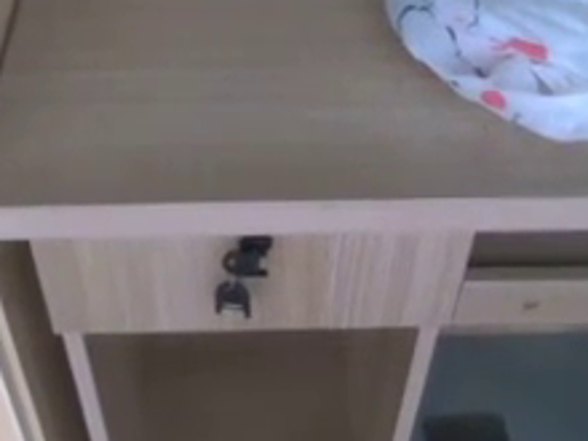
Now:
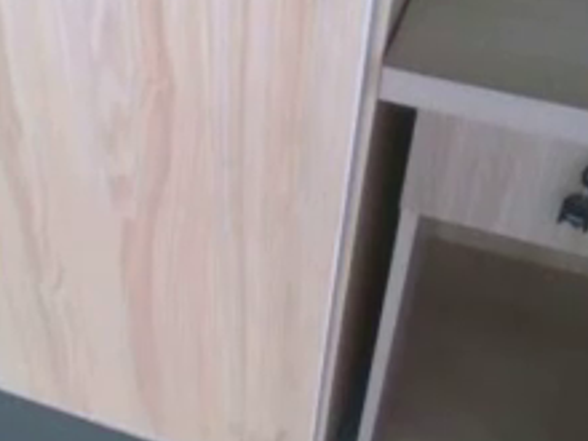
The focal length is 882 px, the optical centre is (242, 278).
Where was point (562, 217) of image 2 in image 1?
[220, 307]
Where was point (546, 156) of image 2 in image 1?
[183, 252]
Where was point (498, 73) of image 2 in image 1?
[100, 178]
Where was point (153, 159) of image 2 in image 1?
out of view
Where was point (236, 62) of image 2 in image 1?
out of view
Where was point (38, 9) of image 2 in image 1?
out of view
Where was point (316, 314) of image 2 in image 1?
out of view
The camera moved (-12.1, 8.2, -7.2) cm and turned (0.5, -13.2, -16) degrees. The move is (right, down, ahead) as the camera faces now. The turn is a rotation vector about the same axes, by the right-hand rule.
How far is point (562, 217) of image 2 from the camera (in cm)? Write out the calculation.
In image 1: (220, 307)
Lens distortion: small
With the camera's turn undone = (220, 307) rotated by (-0.5, 13.2, 16) degrees = (415, 337)
Shift in x = 415 - 562 = -147 px
Pixels from centre = 415 - 242 = 173 px
Depth = (focal length * move right - pixels from centre * move ahead) / shift = (882 * (-12.1) - 173 * (-7.2)) / (-147) = (-10672.2 - (-1245.6)) / (-147) = -9426.6 / (-147) = 64.1 cm
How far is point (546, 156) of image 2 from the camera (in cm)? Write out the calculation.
In image 1: (183, 252)
Lens distortion: small
With the camera's turn undone = (183, 252) rotated by (-0.5, 13.2, 16) degrees = (393, 272)
Shift in x = 393 - 546 = -153 px
Pixels from centre = 393 - 242 = 151 px
Depth = (focal length * move right - pixels from centre * move ahead) / shift = (882 * (-12.1) - 151 * (-7.2)) / (-153) = (-10672.2 - (-1087.2)) / (-153) = -9585 / (-153) = 62.6 cm
